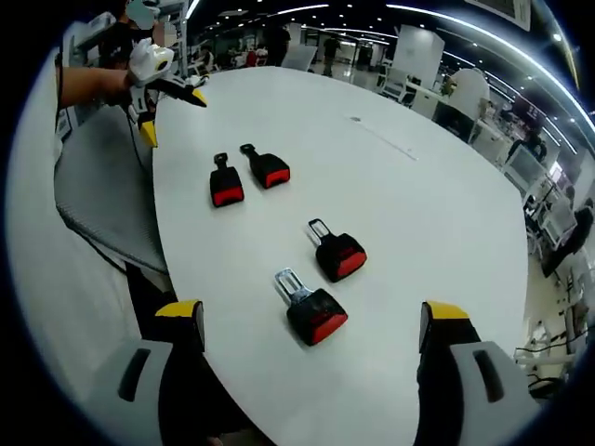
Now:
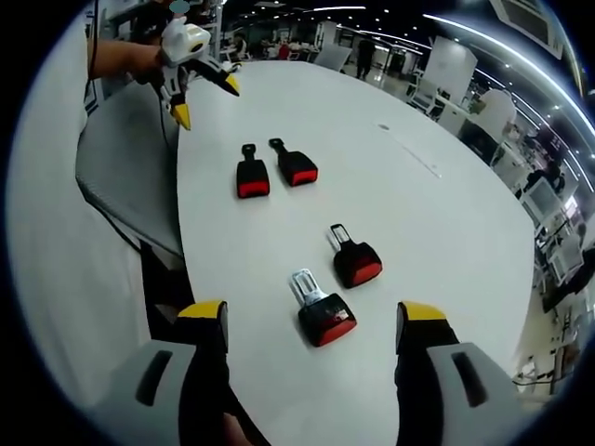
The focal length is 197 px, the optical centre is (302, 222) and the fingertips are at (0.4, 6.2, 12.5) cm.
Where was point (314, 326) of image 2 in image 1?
[305, 324]
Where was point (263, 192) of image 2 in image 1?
[238, 198]
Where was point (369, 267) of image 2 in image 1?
[353, 257]
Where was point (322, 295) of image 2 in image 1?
[308, 292]
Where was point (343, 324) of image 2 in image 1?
[334, 319]
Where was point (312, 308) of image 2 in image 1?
[300, 307]
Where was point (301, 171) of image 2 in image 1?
[273, 172]
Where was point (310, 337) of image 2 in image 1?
[303, 336]
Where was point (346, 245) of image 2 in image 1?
[326, 239]
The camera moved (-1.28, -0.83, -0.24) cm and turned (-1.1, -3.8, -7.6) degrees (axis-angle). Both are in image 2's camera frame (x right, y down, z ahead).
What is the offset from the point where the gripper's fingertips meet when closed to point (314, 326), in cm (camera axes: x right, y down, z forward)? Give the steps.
In image 1: (305, 324)
Lens distortion: too large to triangulate
Depth ≈ 17.8 cm
Right of the camera ≈ 1.3 cm
Down from the camera ≈ 10.5 cm
From the fingertips = (right, down, depth) - fingertips = (1.3, 10.5, 17.8) - (0.4, 6.2, 12.5) = (0.9, 4.3, 5.3) cm
Between the fingers? no
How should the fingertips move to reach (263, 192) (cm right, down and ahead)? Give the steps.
In image 1: (238, 198)
Lens distortion: small
With the camera's turn undone = (238, 198) rotated by (1.1, 3.8, 7.6) degrees = (256, 187)
Parallax in x = 256 - 263 = -7 px, too small to triangulate
Depth ≈ 30.3 cm
Right of the camera = (x - centre x) × depth / focal length = (263 - 302) × 30.3 / 197 = -6.0 cm
Down from the camera = (y - centre y) × depth / focal length = (192 - 222) × 30.3 / 197 = -4.6 cm
From the fingertips = (right, down, depth) - fingertips = (-6.0, -4.6, 30.3) - (0.4, 6.2, 12.5) = (-6.4, -10.8, 17.8) cm
Between the fingers? no
